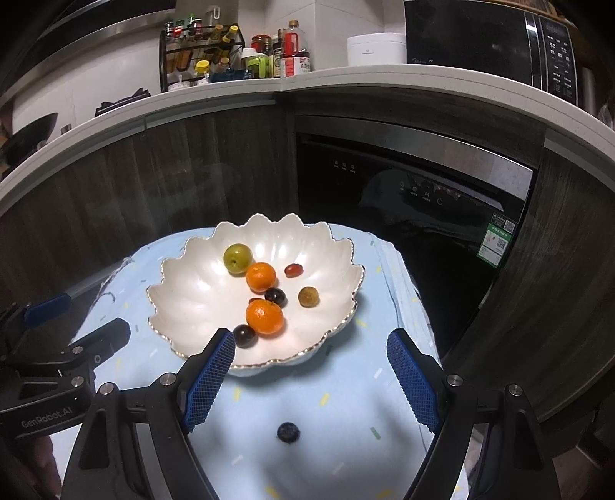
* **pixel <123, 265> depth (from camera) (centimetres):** 39.8
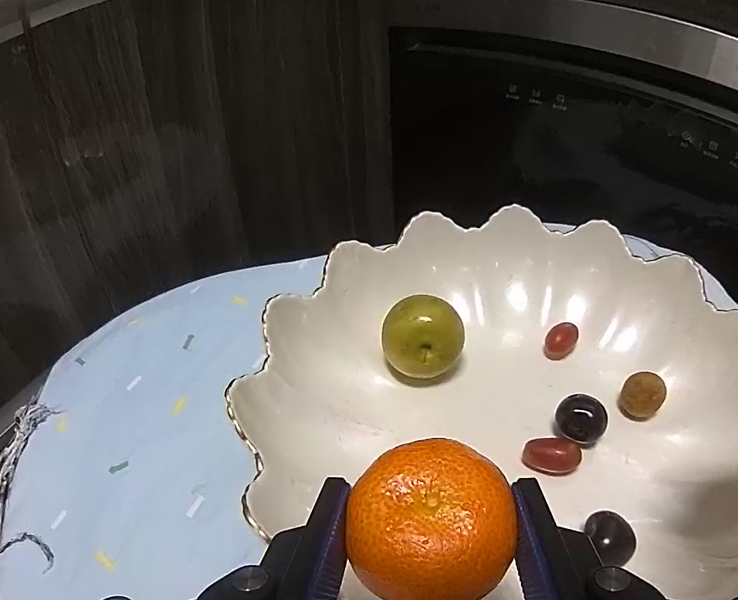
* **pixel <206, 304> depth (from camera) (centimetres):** 37.6
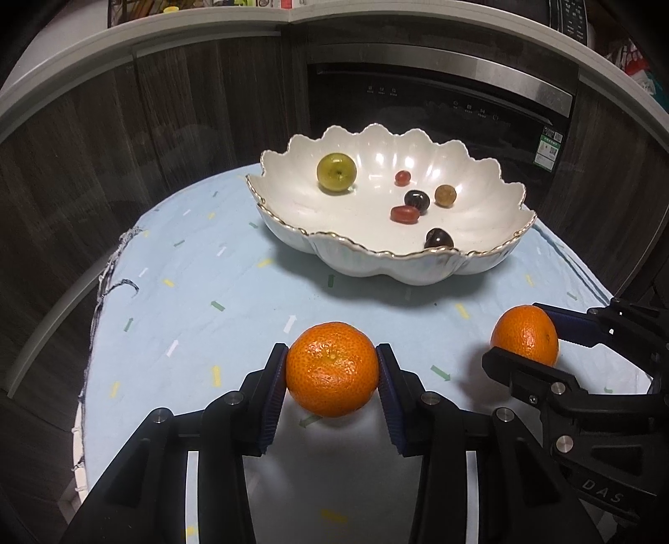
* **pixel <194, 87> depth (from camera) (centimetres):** 32.6
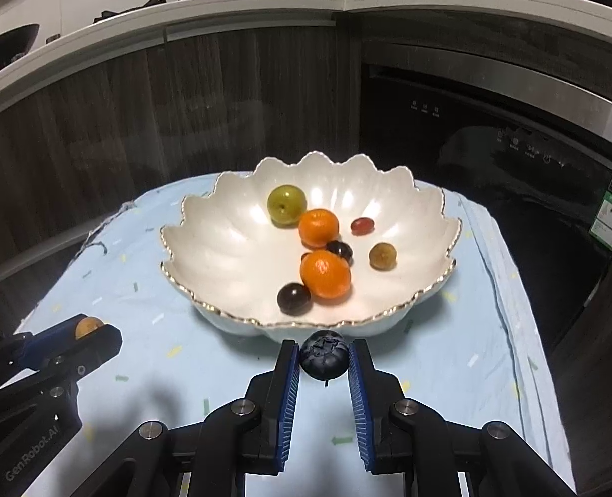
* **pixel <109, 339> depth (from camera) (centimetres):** 14.5
